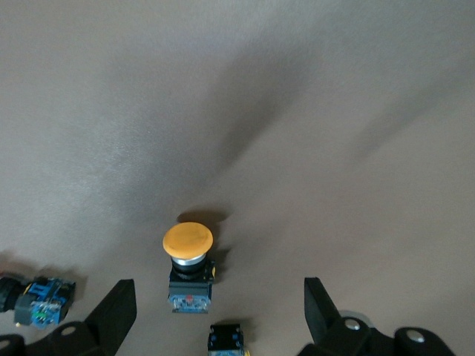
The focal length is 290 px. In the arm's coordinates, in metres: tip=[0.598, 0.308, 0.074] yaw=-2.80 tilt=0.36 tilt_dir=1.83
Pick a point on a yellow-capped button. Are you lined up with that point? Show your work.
Yellow-capped button: pixel (188, 240)
Going straight down, the gripper lands at: (227, 206)
Gap right in the image ~ -0.029 m
Gap up in the image ~ -0.015 m
Image right, in the arm's axes = (cos(yaw), sin(yaw)) = (cos(-2.80), sin(-2.80)) = (-0.942, -0.335)
Image up, in the arm's axes = (-sin(yaw), cos(yaw)) = (0.335, -0.942)
Move = gap right * image right + gap up * image up = -0.029 * (-0.942, -0.335) + (-0.015) * (0.335, -0.942) = (0.022, 0.024) m
Goal = tip + move = (0.598, 0.308) + (0.022, 0.024) = (0.620, 0.332) m
Distance to move = sqrt(0.022**2 + 0.024**2) = 0.033 m
Lined up (within 0.02 m)? 0.033 >= 0.02, so no
